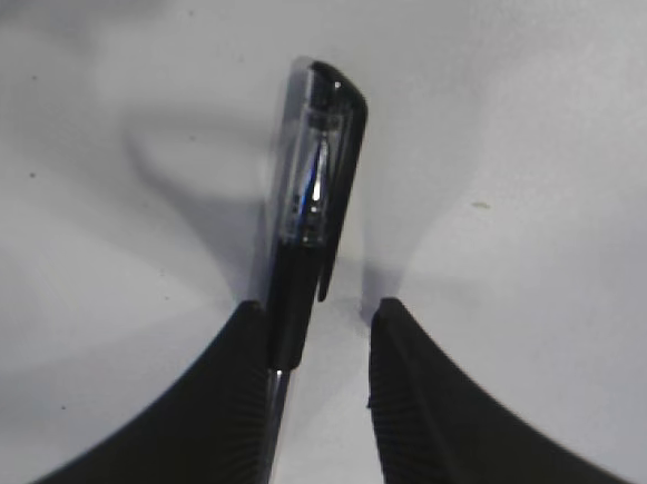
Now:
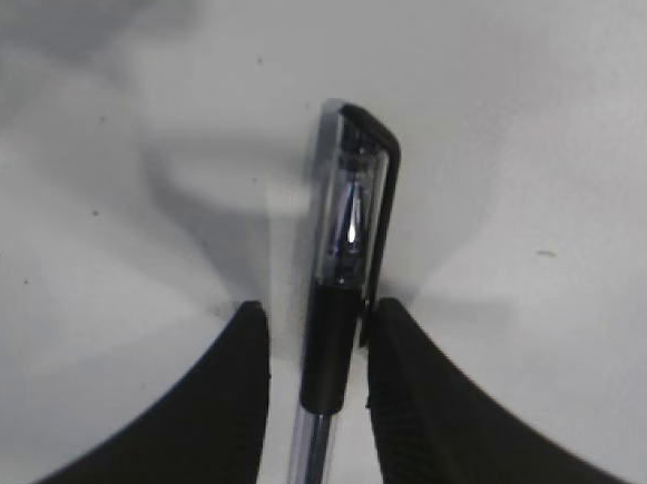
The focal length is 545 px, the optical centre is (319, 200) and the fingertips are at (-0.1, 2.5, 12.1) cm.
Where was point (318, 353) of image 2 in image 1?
[280, 310]
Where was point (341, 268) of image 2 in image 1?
[305, 226]
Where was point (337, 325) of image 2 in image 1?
[300, 282]
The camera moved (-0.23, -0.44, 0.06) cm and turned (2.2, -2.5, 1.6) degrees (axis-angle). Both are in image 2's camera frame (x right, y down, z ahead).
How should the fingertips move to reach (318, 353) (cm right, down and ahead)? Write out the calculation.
Same point in image 1: (280, 310)
Lens distortion: small
Corrected for the turn = (280, 310) rotated by (-2.2, 2.5, -1.6) degrees = (307, 332)
Shift in y = 332 - 353 = -21 px
Pixels from centre = 332 - 200 = 132 px
Depth = (focal length * move down - pixels from centre * move ahead) / shift = (545 * (-0.44) - 132 * 0.06) / (-21) = (-239.8 - 7.92) / (-21) = -247.72 / (-21) = 11.8 cm
Right of the camera = (x - centre x) * depth / focal length = (318 - 319) * 11.8 / 545 = 0.0 cm
Down from the camera = (y - centre y) * depth / focal length = (353 - 200) * 11.8 / 545 = 3.3 cm
From the fingertips = (right, down, depth) - fingertips = (0.0, 3.3, 11.8) - (-0.1, 2.5, 12.1) = (0.1, 0.8, -0.3) cm
Between the fingers? yes
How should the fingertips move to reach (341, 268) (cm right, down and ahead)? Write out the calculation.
Same point in image 1: (305, 226)
Lens distortion: small
Corrected for the turn = (305, 226) rotated by (-2.2, 2.5, -1.6) degrees = (330, 247)
Shift in y = 247 - 268 = -21 px
Pixels from centre = 247 - 200 = 47 px
Depth = (focal length * move down - pixels from centre * move ahead) / shift = (545 * (-0.44) - 47 * 0.06) / (-21) = (-239.8 - 2.82) / (-21) = -242.62 / (-21) = 11.6 cm
Right of the camera = (x - centre x) * depth / focal length = (341 - 319) * 11.6 / 545 = 0.5 cm
Down from the camera = (y - centre y) * depth / focal length = (268 - 200) * 11.6 / 545 = 1.4 cm
From the fingertips = (right, down, depth) - fingertips = (0.5, 1.4, 11.6) - (-0.1, 2.5, 12.1) = (0.6, -1.1, -0.5) cm
Between the fingers? maybe
